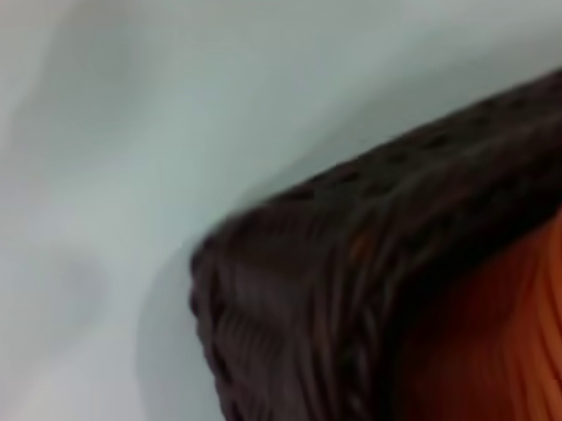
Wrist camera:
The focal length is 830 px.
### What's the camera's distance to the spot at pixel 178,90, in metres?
0.237

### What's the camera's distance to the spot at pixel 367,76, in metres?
0.263

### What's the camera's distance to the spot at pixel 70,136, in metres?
0.225

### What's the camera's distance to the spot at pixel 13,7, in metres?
0.212

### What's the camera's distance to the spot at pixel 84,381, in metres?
0.235

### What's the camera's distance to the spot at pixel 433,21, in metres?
0.268

